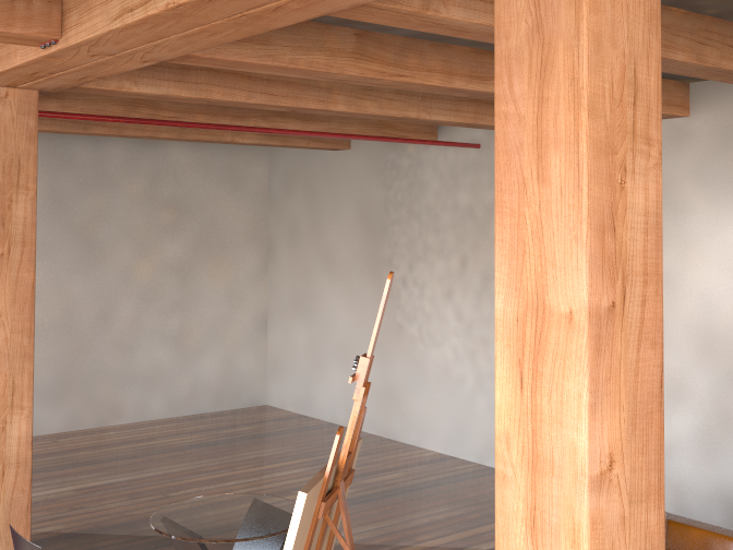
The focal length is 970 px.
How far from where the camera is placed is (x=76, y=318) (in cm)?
1083

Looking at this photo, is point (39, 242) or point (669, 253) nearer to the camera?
point (669, 253)

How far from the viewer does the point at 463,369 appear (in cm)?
954

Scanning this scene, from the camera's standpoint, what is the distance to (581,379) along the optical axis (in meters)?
2.19

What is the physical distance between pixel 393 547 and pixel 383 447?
3.03 m

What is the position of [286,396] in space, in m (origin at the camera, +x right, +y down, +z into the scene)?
(-0.98, 1.48, 12.05)

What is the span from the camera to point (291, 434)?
10677mm

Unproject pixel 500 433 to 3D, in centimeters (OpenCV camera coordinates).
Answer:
(33, 39, 240)

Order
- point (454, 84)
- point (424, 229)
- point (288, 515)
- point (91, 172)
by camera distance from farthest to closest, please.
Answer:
1. point (91, 172)
2. point (424, 229)
3. point (454, 84)
4. point (288, 515)

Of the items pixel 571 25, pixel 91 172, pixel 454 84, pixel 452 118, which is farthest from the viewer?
pixel 91 172

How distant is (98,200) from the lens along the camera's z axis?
10.9 m

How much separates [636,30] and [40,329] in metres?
9.40

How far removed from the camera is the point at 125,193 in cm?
1110

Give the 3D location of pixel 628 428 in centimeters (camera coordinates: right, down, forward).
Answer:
(61, 35, 228)

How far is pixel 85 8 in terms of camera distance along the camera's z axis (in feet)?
13.6

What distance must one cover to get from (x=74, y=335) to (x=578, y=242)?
372 inches

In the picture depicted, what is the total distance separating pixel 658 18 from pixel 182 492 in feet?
22.9

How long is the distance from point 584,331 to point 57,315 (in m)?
9.36

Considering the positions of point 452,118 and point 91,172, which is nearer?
point 452,118

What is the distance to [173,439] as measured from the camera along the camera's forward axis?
34.4 feet

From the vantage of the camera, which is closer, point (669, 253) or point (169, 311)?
point (669, 253)

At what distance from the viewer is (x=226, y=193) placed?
1190 centimetres

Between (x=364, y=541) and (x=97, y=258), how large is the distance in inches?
208
